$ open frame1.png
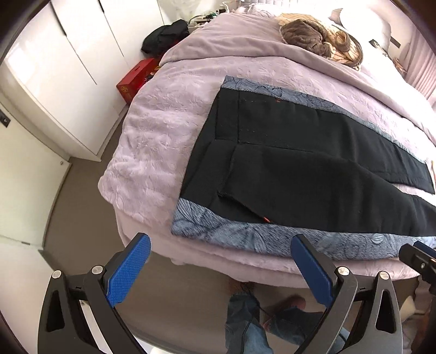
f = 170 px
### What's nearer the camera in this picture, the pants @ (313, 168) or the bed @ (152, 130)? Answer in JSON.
{"result": "pants"}

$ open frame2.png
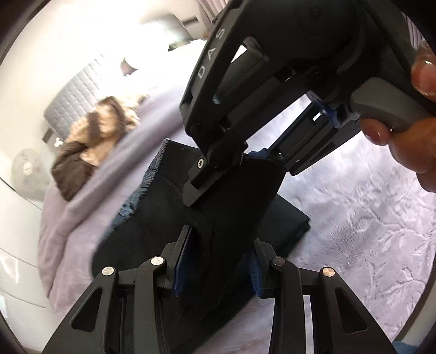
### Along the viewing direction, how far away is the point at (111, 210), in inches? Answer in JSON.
{"result_in": 13.4}

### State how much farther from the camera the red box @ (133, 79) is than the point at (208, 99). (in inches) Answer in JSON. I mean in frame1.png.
{"result_in": 21.2}

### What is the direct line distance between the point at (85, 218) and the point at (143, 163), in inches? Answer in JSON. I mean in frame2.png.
{"result_in": 9.8}

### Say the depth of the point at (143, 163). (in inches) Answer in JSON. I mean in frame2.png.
{"result_in": 14.6}

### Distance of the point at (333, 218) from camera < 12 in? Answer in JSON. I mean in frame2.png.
{"result": true}

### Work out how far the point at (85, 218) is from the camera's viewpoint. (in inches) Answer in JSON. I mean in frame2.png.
{"result_in": 14.2}

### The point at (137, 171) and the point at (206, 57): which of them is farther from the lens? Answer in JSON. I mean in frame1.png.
{"result": "point at (206, 57)"}

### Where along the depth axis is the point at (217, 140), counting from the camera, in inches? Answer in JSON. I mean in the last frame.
{"result_in": 2.9}

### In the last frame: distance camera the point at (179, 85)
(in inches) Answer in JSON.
{"result_in": 20.6}

